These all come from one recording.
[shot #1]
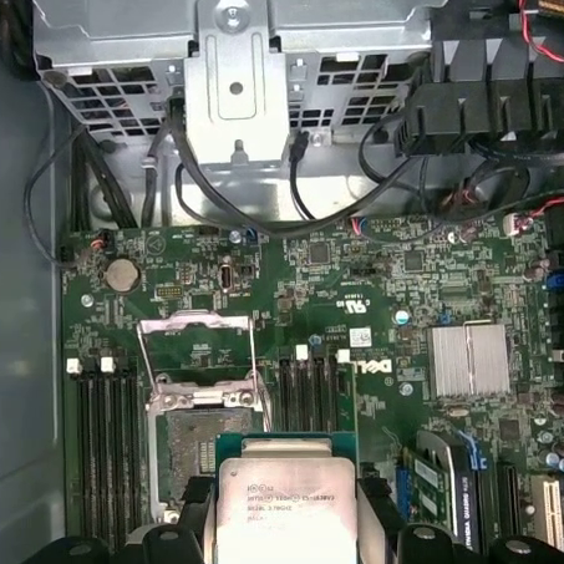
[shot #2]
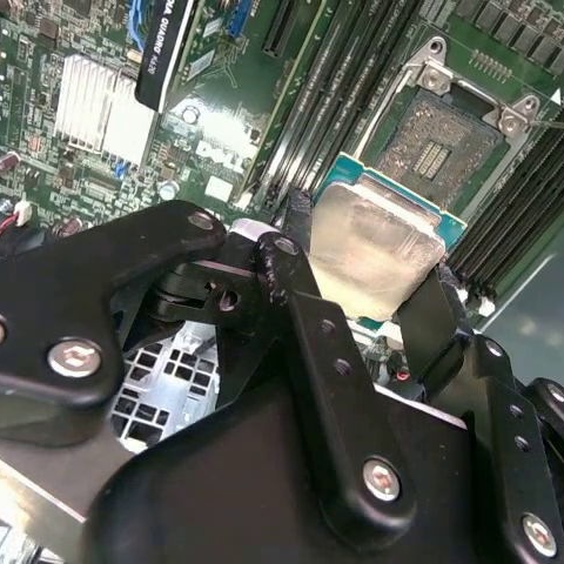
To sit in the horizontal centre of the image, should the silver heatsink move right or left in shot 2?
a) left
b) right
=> b)
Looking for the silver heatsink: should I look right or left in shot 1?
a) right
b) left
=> a)
